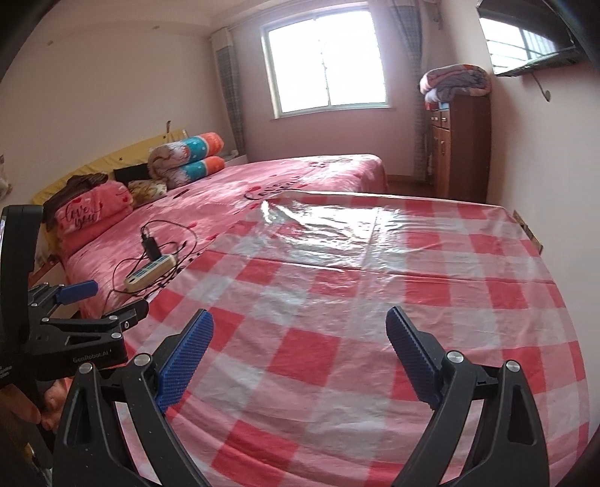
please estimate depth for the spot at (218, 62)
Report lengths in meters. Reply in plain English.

2.23 meters, roughly.

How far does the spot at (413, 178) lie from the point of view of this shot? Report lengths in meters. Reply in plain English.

Around 2.30 meters.

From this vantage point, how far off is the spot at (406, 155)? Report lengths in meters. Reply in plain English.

The camera is 2.24 meters from the spot at (406, 155).

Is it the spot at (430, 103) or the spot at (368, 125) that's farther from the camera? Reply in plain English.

The spot at (368, 125) is more distant.

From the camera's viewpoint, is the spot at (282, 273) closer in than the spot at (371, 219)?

yes

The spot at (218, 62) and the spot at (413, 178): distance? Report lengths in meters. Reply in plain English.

Approximately 2.96 meters.

